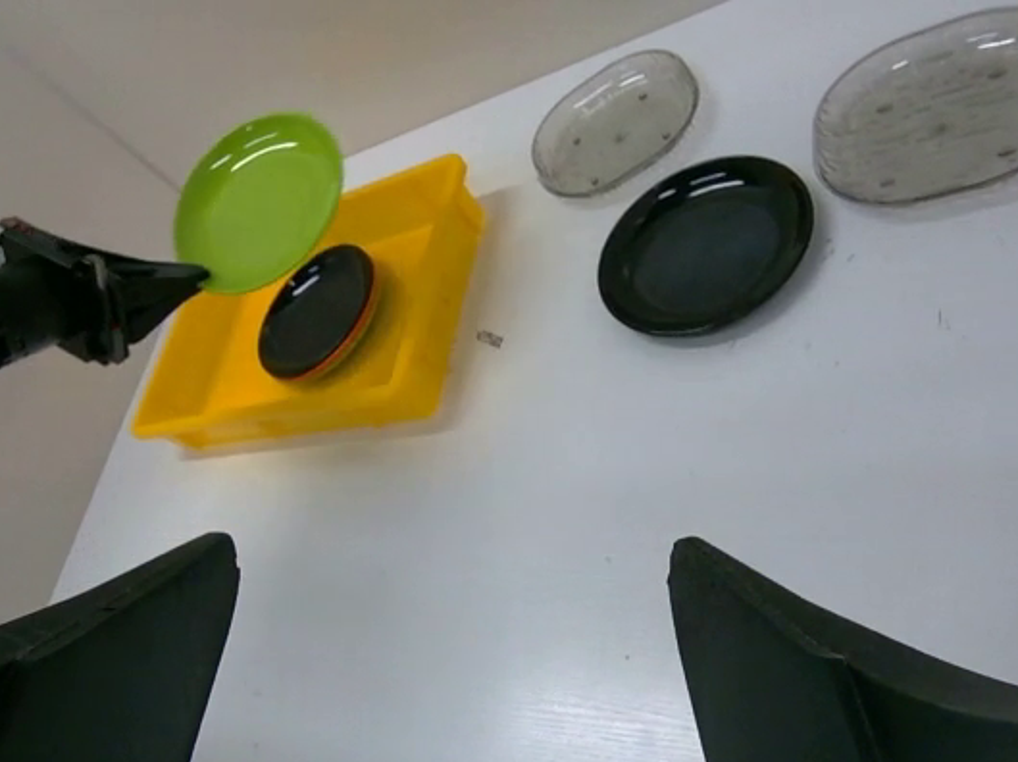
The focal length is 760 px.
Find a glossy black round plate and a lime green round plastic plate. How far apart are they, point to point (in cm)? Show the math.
Glossy black round plate: pixel (322, 308), depth ~ 72.2 cm
Lime green round plastic plate: pixel (258, 201), depth ~ 56.4 cm
Gap in the image plane ~ 5.3 cm
Depth gap = 72.2 - 56.4 = 15.8 cm
Distance = sqrt(gap in the image plane**2 + depth gap**2) = sqrt(5.3**2 + 15.8**2) = 16.7 cm
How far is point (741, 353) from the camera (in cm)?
48.2
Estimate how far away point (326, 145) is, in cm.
53.8
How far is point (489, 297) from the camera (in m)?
0.641
